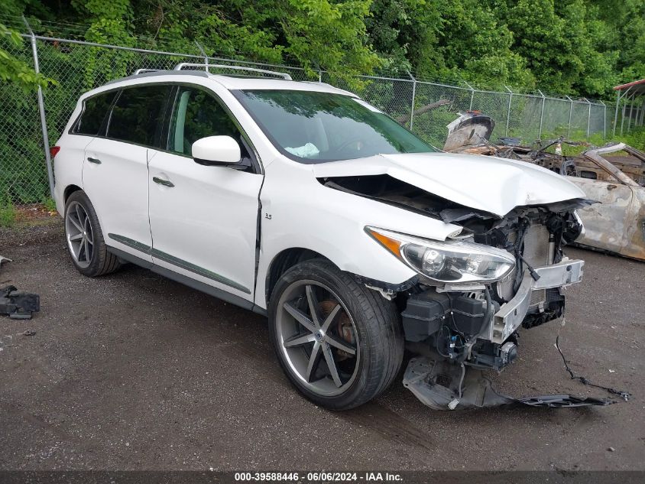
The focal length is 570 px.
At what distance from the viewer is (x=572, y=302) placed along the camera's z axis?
18.3 ft

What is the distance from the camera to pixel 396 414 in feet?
11.2

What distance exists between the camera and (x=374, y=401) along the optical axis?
356 centimetres

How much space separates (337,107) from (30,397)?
2.94m

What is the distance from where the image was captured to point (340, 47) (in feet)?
33.7

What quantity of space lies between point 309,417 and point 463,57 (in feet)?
63.9

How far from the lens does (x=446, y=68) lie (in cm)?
1953

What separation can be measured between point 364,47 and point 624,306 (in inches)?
269

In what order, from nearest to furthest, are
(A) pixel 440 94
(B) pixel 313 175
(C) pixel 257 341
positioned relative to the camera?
1. (B) pixel 313 175
2. (C) pixel 257 341
3. (A) pixel 440 94

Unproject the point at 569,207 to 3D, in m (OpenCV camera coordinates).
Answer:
(1.52, -0.21, 3.52)

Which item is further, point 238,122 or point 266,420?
point 238,122

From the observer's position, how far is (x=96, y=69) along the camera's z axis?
8.48 metres

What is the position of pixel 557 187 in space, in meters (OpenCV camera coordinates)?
(1.45, -0.33, 3.52)

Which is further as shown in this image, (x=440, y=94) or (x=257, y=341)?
(x=440, y=94)

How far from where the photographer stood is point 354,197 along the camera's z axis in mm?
3201

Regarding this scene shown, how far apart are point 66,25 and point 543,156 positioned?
26.4 feet

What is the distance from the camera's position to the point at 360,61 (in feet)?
33.9

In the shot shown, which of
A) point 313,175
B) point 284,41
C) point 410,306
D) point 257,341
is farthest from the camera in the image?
point 284,41

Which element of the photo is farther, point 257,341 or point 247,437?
point 257,341

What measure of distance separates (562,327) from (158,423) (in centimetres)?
340

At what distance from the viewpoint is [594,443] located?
3.18 m

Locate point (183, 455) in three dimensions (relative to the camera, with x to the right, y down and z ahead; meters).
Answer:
(-0.72, 1.10, 2.96)

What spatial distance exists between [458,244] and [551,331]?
2.30m
